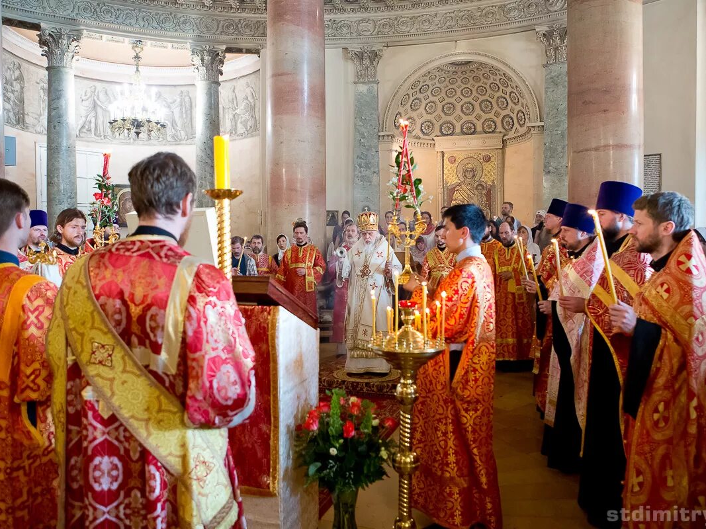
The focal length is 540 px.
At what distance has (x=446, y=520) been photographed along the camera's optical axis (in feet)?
10.2

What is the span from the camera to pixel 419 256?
404 inches

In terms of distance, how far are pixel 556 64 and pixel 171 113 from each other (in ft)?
38.4

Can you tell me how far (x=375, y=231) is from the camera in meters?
7.38

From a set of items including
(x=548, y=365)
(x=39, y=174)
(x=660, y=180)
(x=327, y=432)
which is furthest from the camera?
(x=39, y=174)

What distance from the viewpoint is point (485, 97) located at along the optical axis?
1379cm

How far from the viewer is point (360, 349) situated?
23.8 feet

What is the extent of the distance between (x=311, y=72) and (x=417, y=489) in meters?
7.08

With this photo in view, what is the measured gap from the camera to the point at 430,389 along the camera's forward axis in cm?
330

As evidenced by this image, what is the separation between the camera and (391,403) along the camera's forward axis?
5998 mm

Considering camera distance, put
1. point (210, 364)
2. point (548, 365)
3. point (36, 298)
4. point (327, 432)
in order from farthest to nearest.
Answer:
point (548, 365), point (327, 432), point (36, 298), point (210, 364)

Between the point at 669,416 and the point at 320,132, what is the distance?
7.32 meters

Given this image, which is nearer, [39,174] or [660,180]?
[660,180]

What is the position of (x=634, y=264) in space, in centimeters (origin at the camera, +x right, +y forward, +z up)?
(167, 323, 0)

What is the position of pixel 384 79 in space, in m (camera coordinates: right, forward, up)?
(0.77, 13.50, 4.60)

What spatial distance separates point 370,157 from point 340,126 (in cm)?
106

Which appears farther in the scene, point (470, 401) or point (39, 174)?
point (39, 174)

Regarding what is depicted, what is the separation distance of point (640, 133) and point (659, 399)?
3.71 metres

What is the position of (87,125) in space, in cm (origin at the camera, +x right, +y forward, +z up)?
(-826, 1699, 431)

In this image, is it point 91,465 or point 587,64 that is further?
point 587,64

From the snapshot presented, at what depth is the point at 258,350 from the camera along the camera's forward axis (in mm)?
2578

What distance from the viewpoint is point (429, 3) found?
42.6ft

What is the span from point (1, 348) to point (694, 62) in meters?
12.1
